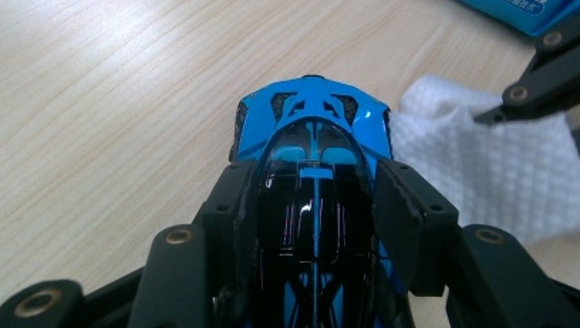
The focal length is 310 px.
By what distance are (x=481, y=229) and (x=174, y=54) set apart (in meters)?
0.17

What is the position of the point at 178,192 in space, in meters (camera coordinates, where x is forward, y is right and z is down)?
(0.140, -0.051, 0.013)

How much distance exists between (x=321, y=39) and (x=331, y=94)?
0.06 m

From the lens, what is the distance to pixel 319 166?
0.10 metres

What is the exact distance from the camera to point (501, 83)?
0.17 m

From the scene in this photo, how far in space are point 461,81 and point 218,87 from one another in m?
0.14

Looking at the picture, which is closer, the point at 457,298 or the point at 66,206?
the point at 457,298

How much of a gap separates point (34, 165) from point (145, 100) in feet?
0.20

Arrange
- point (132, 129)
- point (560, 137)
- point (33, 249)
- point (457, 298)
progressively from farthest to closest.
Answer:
1. point (132, 129)
2. point (33, 249)
3. point (560, 137)
4. point (457, 298)

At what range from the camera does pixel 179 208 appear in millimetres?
137

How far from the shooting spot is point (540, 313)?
0.155 ft

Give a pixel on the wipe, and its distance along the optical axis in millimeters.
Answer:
(482, 149), 112 millimeters

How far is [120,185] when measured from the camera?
0.462 feet

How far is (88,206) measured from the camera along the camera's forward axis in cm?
13.6

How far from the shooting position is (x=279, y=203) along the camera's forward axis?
0.09 m

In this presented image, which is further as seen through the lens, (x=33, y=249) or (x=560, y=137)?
(x=33, y=249)

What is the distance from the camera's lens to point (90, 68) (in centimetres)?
17.1

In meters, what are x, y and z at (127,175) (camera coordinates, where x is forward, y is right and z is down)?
(0.143, -0.076, 0.005)
